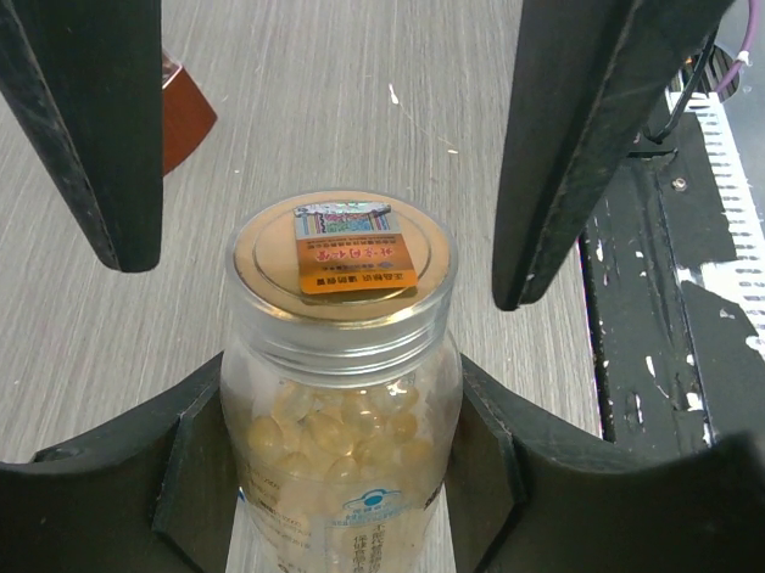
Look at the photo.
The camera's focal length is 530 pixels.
**How far off is the bottle from the hand's fingertips?**
approx. 6 centimeters

